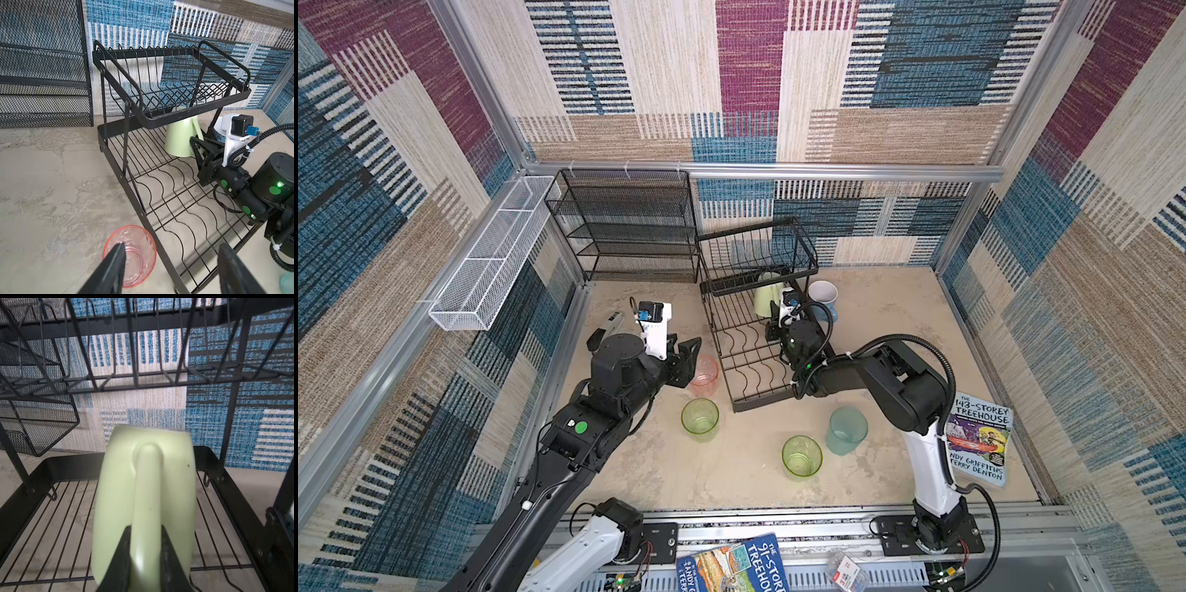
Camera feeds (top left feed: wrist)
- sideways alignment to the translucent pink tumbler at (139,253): Left 6.9 cm
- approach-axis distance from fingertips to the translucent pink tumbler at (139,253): 17.3 cm
